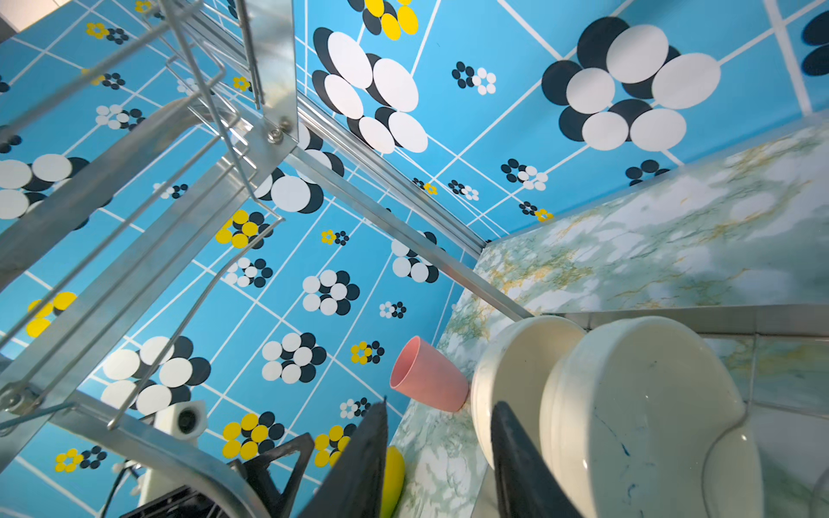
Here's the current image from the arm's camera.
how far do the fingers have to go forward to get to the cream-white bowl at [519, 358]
8.4 cm.

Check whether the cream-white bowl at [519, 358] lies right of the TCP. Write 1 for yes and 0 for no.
1

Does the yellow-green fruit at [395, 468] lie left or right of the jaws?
Left.

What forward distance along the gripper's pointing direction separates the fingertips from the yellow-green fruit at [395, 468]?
19.8 cm.

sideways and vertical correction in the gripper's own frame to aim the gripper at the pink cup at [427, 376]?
0.6 cm to the left, then 24.7 cm down.

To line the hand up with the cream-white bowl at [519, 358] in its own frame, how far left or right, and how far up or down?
5.9 cm to the right, then 6.0 cm down.

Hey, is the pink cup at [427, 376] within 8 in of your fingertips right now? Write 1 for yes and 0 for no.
0

